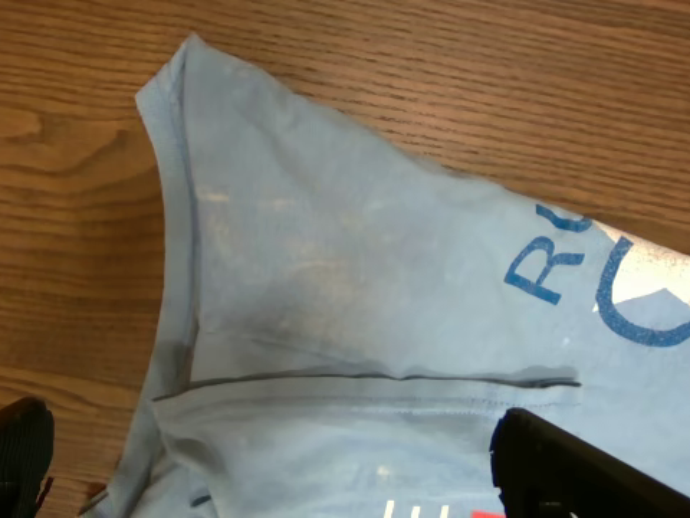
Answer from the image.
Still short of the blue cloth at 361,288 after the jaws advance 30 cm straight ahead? no
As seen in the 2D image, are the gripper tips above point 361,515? yes
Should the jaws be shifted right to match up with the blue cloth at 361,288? yes
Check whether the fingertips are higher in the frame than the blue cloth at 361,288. no
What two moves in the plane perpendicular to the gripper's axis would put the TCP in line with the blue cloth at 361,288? right 4.0 cm / down 3.5 cm
